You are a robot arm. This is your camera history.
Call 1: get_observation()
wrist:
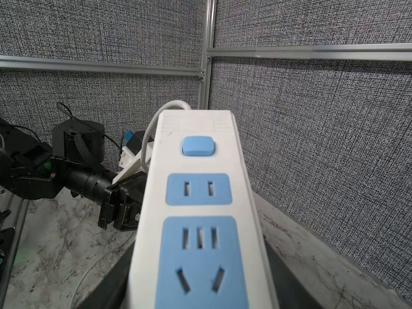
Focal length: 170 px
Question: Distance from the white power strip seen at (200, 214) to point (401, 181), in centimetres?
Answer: 51.8

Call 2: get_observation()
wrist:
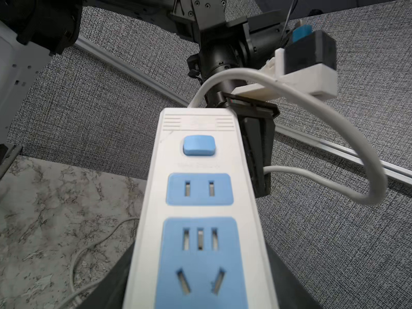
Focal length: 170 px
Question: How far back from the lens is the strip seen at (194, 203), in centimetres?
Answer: 9.1

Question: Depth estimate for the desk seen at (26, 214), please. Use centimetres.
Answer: 39.0

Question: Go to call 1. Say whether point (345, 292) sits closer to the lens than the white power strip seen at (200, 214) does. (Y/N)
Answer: N

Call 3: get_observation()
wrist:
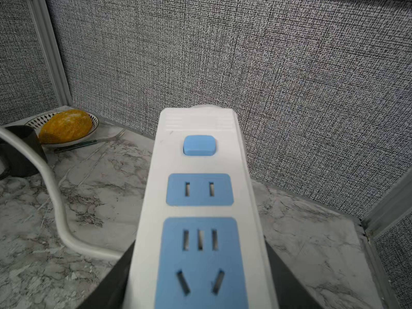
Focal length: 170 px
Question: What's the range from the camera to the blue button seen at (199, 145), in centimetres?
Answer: 10.0

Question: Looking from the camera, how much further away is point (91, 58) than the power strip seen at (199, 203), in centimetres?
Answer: 53.4

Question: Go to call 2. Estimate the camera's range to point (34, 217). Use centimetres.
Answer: 39.4

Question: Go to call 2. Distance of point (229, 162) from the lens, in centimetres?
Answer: 10.5

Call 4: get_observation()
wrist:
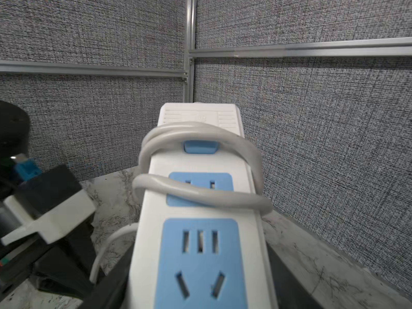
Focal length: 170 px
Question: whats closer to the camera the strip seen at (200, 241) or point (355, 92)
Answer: strip seen at (200, 241)

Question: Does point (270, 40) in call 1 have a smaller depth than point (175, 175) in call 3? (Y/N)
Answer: N

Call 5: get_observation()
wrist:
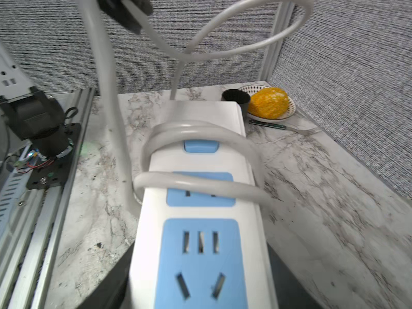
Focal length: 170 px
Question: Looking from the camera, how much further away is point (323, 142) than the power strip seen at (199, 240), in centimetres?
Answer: 47.0

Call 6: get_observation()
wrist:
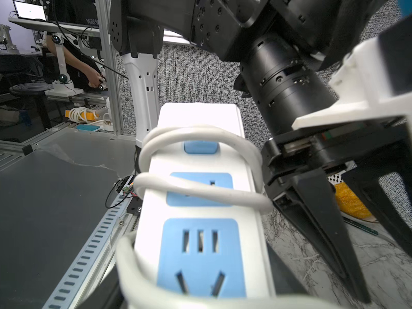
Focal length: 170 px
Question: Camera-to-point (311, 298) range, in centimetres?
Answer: 6.4

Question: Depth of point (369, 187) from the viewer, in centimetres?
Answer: 13.5

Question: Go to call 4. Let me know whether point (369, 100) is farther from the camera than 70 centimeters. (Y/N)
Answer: N

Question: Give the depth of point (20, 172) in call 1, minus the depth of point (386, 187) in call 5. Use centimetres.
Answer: -17.5

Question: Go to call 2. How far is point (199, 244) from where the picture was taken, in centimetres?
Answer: 8.2

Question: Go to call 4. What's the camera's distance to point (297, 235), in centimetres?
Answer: 55.4

